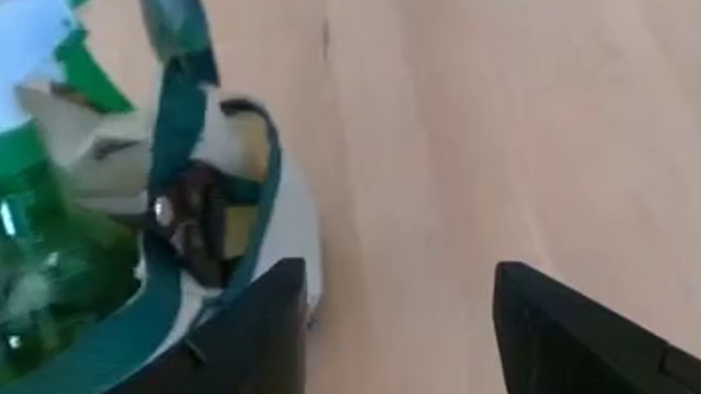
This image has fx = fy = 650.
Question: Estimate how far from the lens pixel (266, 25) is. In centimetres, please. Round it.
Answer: 45

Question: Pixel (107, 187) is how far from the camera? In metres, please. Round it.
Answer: 0.26

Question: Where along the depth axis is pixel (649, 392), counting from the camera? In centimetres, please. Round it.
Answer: 7

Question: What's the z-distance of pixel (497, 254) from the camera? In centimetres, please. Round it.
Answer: 33

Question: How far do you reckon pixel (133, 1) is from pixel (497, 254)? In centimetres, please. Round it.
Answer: 34

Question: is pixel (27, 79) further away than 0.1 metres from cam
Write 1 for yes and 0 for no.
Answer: 1

